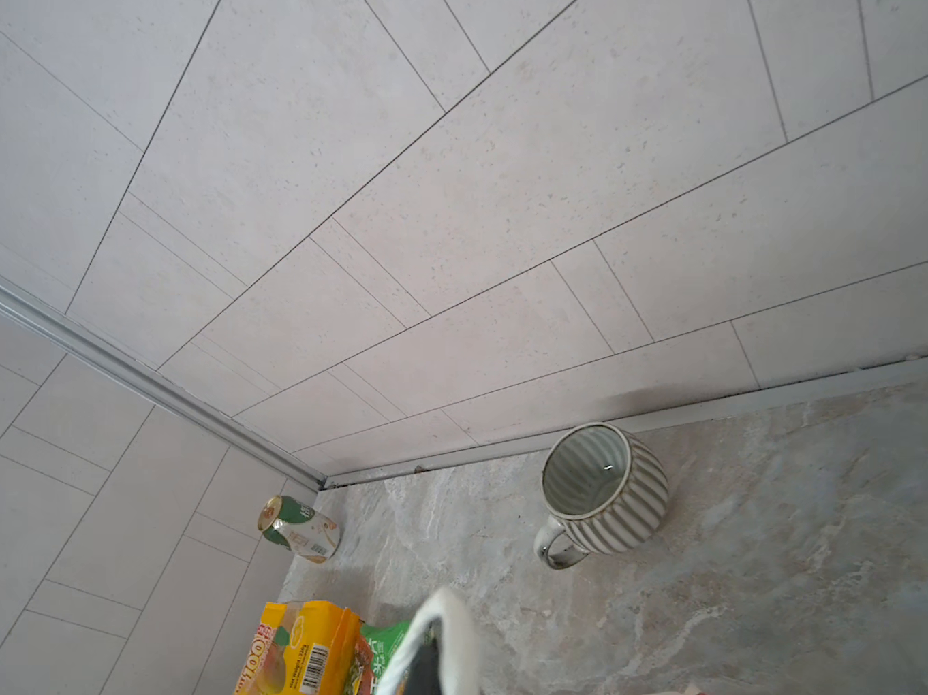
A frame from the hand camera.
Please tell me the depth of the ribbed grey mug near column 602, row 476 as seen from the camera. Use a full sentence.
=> The z-distance from the camera to the ribbed grey mug near column 602, row 476 is 435 mm.
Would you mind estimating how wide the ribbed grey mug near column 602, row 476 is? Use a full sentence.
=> A gripper closing on the ribbed grey mug near column 602, row 476 needs an opening of about 100 mm.
